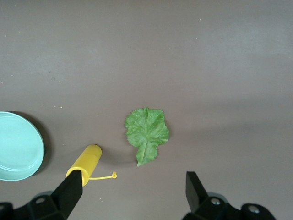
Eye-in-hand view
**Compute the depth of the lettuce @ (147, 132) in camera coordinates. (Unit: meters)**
0.488 m

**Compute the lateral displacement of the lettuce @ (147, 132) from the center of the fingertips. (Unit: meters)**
0.014 m right

